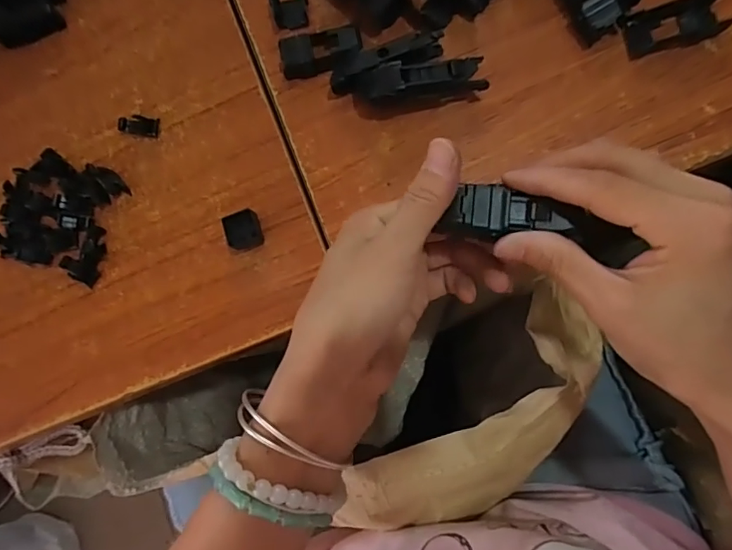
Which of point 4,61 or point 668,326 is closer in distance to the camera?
point 668,326

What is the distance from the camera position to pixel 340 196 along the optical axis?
317mm

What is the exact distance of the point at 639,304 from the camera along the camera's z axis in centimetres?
18.7

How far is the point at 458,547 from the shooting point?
28.9cm

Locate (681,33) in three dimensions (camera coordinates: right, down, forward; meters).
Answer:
(0.191, -0.146, 0.305)

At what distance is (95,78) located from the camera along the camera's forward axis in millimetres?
349

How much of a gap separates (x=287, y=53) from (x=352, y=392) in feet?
0.721

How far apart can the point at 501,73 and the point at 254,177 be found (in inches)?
6.68

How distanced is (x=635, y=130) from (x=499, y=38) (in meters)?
0.101

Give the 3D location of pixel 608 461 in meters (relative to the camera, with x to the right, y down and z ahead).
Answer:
(0.188, 0.145, 0.392)

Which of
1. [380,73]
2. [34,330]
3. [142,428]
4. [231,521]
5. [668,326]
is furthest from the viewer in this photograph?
[142,428]

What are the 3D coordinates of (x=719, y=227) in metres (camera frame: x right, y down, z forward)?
(0.120, -0.016, 0.172)

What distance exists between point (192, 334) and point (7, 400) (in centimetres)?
13.2

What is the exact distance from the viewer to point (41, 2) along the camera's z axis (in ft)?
1.133

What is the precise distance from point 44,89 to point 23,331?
16.8cm

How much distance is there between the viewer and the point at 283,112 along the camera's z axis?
0.327 metres

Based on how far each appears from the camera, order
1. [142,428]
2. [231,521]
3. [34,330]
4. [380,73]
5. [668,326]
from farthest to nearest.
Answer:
1. [142,428]
2. [34,330]
3. [380,73]
4. [231,521]
5. [668,326]

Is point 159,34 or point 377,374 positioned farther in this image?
point 159,34

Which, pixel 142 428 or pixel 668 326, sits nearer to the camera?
pixel 668 326

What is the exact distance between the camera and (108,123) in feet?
1.125

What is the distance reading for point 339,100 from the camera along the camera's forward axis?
1.066 ft

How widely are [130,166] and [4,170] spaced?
89 millimetres

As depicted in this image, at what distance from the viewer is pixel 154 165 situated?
33.5 centimetres
